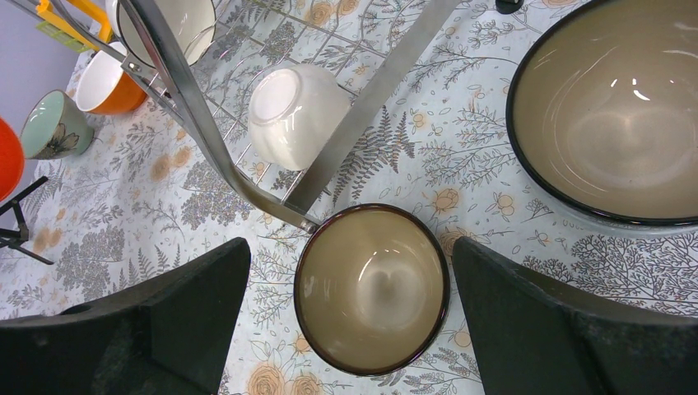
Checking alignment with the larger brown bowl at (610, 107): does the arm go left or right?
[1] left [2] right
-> [2] right
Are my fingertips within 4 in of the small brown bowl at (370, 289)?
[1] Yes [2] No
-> [2] No
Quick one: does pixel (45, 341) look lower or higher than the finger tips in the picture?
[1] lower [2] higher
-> [1] lower
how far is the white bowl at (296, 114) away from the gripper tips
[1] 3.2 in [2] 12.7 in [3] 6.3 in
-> [3] 6.3 in
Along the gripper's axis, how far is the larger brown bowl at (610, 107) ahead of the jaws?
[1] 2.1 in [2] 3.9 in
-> [2] 3.9 in
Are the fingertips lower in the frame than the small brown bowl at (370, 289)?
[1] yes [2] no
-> [2] no
